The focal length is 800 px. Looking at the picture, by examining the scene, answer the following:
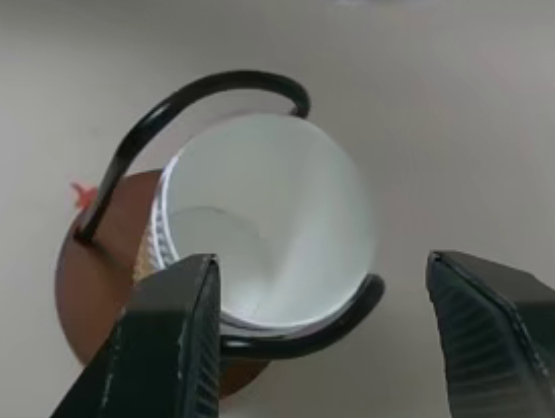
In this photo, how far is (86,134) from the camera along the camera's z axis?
353 millimetres

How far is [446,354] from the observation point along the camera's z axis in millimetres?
94

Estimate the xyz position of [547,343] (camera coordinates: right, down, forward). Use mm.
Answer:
(24, 12, 73)

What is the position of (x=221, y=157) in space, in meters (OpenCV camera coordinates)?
(-0.019, -0.017, 0.273)

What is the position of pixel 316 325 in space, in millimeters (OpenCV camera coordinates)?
(12, 35, 242)

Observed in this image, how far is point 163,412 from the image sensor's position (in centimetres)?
6.6

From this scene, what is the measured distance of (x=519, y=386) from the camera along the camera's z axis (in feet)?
0.235

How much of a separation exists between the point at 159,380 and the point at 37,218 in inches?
11.11

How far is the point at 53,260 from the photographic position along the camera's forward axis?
13.10 inches

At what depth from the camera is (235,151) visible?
0.272 meters

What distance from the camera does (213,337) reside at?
3.38 inches

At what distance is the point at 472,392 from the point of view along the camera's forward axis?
0.084 meters

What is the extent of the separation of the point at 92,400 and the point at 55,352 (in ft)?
0.883

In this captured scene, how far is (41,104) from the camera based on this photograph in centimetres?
35.1
